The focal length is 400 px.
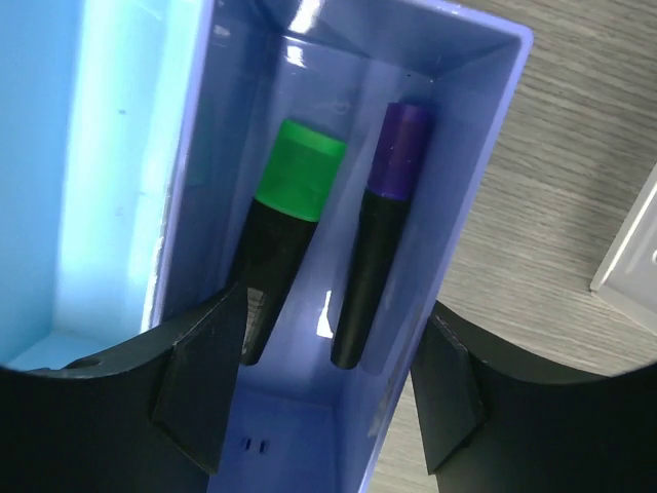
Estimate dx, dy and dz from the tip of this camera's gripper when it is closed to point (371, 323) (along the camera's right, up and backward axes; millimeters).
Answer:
(19, -12, -9)

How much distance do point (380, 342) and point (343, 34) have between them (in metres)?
0.105

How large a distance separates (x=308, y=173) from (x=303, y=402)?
0.367 feet

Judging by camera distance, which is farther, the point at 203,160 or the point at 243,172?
the point at 243,172

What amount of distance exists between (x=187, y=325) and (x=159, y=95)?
0.109 meters

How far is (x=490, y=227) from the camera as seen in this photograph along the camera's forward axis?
17.5cm

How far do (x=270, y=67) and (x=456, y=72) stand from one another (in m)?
0.069

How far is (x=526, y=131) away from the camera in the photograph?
16.4cm

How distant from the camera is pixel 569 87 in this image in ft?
0.520

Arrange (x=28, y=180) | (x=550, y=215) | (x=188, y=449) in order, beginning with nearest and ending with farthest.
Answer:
1. (x=188, y=449)
2. (x=28, y=180)
3. (x=550, y=215)

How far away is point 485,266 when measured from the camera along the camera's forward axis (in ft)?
0.588

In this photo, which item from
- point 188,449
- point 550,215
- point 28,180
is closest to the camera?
point 188,449

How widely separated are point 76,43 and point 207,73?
0.325ft

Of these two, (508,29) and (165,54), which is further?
(165,54)

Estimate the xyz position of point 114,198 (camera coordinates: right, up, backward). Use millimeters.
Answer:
(-94, 21, -175)

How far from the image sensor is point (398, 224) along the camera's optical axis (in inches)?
5.76

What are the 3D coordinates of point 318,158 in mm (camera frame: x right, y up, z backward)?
(-4, 32, -148)

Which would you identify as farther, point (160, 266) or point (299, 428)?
point (299, 428)

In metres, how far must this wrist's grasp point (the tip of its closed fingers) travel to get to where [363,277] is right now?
0.017

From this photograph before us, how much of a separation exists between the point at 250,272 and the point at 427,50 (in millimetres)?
99

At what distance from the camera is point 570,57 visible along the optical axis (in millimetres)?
156

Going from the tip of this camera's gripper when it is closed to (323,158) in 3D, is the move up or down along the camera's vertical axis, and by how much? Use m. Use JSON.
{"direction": "up", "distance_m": 0.050}

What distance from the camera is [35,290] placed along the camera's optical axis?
17.3cm

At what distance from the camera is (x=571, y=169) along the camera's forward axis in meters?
0.167

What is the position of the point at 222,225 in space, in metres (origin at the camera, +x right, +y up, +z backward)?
(-0.041, 0.008, -0.153)

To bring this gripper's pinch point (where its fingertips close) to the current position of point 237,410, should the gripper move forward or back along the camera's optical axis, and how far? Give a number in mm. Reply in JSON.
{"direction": "forward", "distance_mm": 29}

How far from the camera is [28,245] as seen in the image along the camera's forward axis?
162 millimetres
